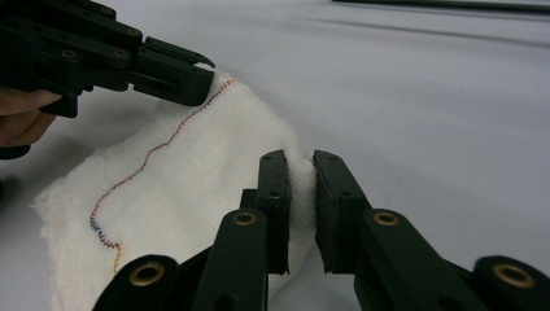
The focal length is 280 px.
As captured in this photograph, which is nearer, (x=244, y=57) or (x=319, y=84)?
(x=319, y=84)

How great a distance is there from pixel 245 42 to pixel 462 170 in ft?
0.570

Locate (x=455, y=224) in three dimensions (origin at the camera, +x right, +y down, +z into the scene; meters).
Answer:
(0.075, 0.029, 0.115)

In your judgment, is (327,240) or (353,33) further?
(353,33)

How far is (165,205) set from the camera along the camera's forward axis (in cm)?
14.4

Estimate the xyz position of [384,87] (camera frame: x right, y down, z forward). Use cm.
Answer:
(6.4, -3.9, 16.2)

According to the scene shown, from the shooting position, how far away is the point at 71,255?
0.156m

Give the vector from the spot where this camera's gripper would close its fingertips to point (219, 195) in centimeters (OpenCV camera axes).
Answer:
(-3.3, 1.1, 1.2)

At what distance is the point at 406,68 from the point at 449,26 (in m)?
0.043

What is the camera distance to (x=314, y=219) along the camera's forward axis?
93 mm

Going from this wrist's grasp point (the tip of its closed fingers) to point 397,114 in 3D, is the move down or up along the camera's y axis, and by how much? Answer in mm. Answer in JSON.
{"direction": "up", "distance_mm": 28}

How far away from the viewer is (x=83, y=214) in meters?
0.172

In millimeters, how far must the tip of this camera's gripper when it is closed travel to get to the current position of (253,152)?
23

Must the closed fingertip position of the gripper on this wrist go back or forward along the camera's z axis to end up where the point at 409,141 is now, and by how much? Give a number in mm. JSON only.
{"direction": "forward", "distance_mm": 28}

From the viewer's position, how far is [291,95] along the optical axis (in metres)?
0.179

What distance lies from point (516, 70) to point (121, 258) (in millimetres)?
221

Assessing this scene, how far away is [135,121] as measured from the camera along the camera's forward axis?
0.684ft

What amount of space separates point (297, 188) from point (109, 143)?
0.170 metres

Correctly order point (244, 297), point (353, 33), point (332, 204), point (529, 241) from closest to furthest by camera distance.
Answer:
1. point (244, 297)
2. point (332, 204)
3. point (529, 241)
4. point (353, 33)

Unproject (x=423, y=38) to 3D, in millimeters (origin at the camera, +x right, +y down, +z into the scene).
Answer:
(93, -73, 174)

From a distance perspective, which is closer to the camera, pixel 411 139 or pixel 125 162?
pixel 411 139

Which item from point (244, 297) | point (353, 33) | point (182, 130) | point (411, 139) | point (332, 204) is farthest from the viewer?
point (353, 33)

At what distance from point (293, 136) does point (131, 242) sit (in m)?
0.097

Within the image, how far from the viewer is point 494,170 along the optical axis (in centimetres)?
12.2

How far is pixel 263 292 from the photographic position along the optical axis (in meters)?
0.048

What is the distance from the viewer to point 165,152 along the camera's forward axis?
0.171 metres

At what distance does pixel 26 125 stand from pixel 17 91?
4.1 centimetres
